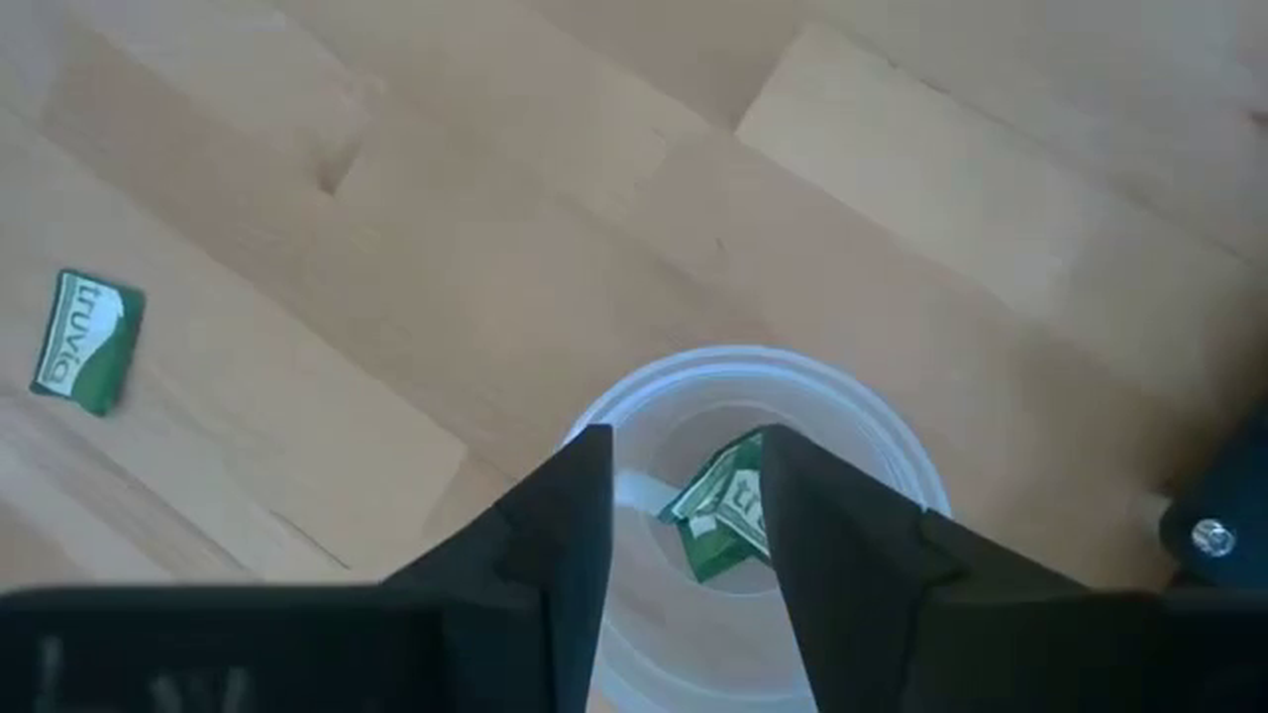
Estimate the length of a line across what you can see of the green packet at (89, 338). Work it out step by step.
True size ≈ 5.1 cm
Endpoints: (74, 401), (104, 280)
Size in the image = √((104 - 74)² + (401 - 280)²) = 125 px
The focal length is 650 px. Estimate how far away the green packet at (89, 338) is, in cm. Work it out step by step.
Depth = focal length · true size / size in the image = 650 · 5.1 / 125 = 26.5 cm
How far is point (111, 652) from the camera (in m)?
0.035
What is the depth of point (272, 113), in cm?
24.3
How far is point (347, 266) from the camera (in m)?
0.240
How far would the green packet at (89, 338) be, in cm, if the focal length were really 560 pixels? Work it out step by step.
Depth = focal length · true size / size in the image = 560 · 5.1 / 125 = 22.8 cm
